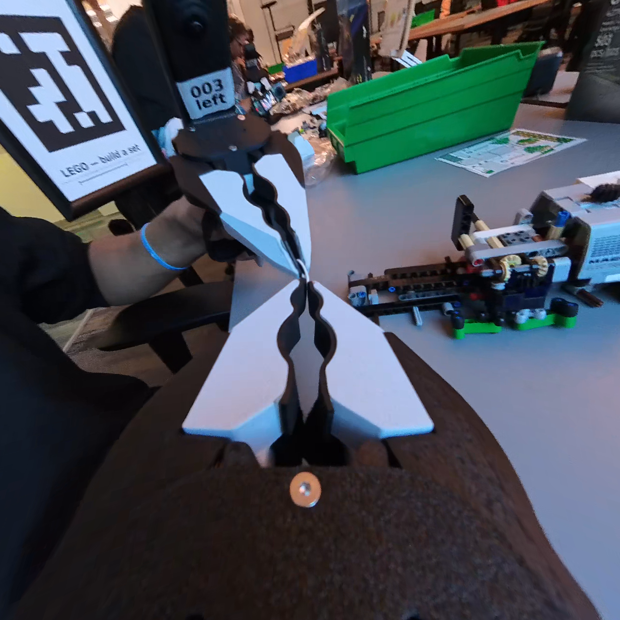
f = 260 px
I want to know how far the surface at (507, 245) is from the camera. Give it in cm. Close to 17.9 cm.
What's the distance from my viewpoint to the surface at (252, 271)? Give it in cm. 32.9 cm from the camera.
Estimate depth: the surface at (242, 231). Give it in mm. The surface at (242, 231) sits about 163 mm away.
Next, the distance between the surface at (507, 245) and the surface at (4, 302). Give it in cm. I'd say 40.9 cm.
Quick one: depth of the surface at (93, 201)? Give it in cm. It's roughly 46.3 cm from the lens.
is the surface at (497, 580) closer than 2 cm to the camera No
